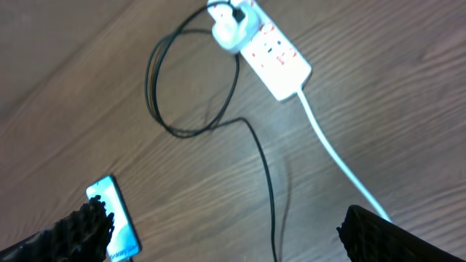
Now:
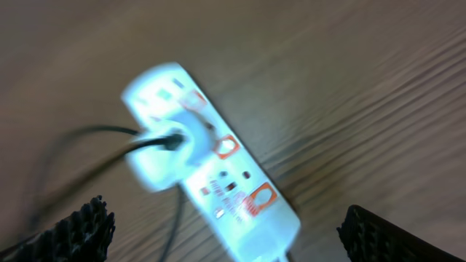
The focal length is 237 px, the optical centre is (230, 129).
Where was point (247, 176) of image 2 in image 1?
[279, 43]
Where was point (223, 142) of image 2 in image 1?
[266, 25]
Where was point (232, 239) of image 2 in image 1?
[270, 80]
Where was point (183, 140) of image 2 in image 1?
[243, 16]
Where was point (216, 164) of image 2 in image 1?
[261, 37]
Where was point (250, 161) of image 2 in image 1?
[282, 36]
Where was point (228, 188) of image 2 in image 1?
[267, 51]
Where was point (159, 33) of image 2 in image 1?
out of view
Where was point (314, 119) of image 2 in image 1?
[324, 11]
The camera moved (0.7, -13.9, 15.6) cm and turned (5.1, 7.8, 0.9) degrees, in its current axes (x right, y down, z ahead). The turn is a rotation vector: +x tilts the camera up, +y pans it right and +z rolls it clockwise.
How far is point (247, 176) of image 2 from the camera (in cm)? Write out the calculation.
Same point in image 1: (279, 43)
Lens distortion: small
Corrected for the turn = (279, 43) rotated by (-5.1, -7.8, -0.9) degrees = (244, 67)
Parallax in y = 67 - 176 = -109 px
Pixels from centre = 67 - 129 = -62 px
Depth = (focal length * move down - pixels from centre * move ahead) / parallax = (237 * (-13.9) - (-62) * 15.6) / (-109) = (-3294.3 - (-967.2)) / (-109) = -2327.1 / (-109) = 21.3 cm
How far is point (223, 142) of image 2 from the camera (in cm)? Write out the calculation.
Same point in image 1: (266, 25)
Lens distortion: small
Corrected for the turn = (266, 25) rotated by (-5.1, -7.8, -0.9) degrees = (231, 50)
Parallax in y = 50 - 142 = -92 px
Pixels from centre = 50 - 129 = -79 px
Depth = (focal length * move down - pixels from centre * move ahead) / parallax = (237 * (-13.9) - (-79) * 15.6) / (-92) = (-3294.3 - (-1232.4)) / (-92) = -2061.9 / (-92) = 22.4 cm
